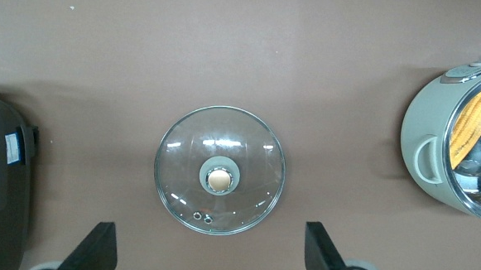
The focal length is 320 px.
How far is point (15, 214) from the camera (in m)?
0.505
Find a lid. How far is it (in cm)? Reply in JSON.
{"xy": [218, 166], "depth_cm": 54.6}
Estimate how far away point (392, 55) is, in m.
0.587
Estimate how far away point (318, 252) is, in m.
0.124
